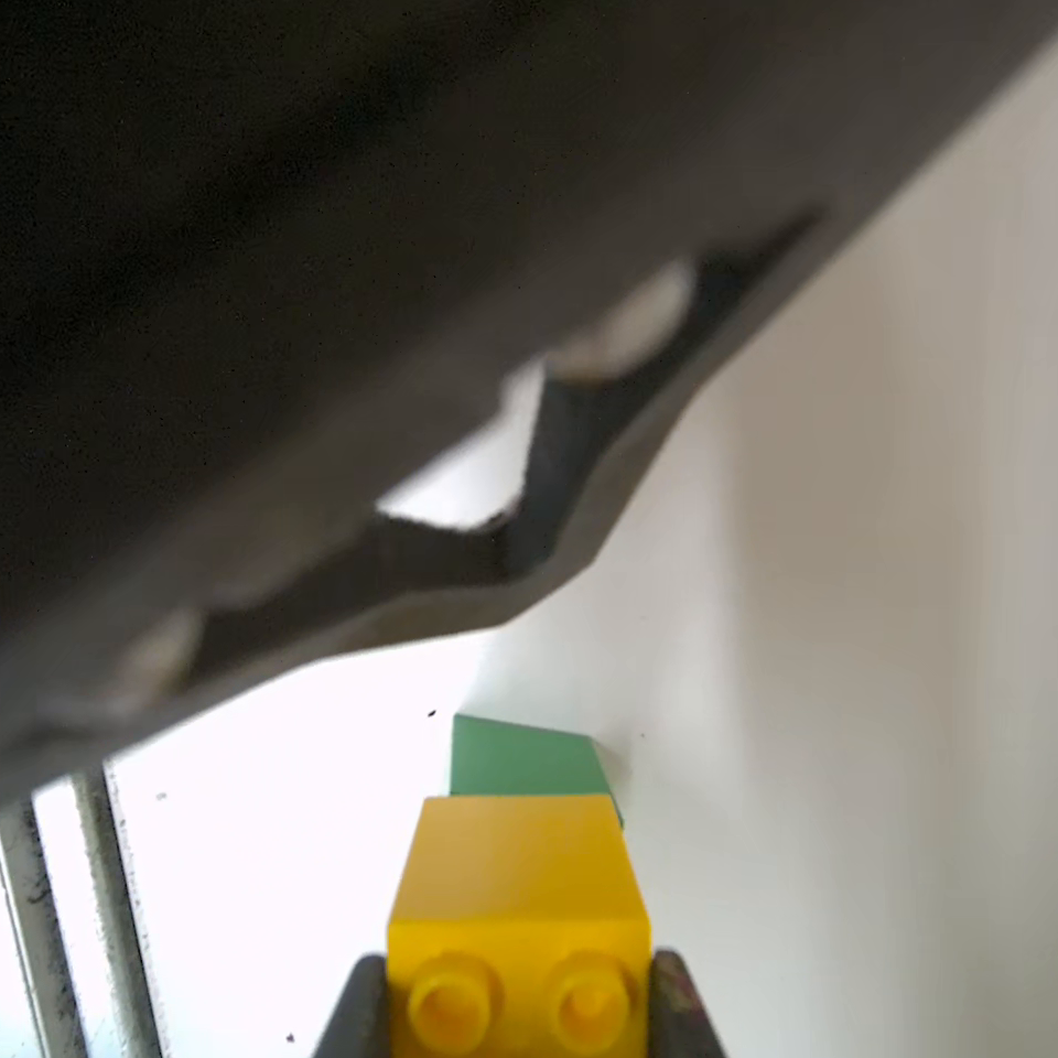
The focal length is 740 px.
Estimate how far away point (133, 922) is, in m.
0.167
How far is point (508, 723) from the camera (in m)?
0.164
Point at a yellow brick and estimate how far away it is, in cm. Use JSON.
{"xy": [520, 921], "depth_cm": 8.8}
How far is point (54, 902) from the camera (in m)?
0.161
